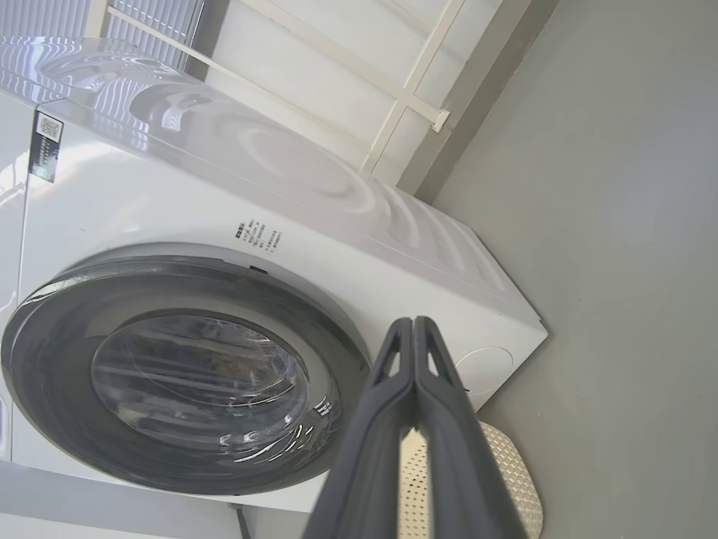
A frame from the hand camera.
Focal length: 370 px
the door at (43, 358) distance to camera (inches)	17.3
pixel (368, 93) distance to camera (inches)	40.1
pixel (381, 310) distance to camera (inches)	18.5
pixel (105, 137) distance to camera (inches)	14.1
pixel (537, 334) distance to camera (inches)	20.0
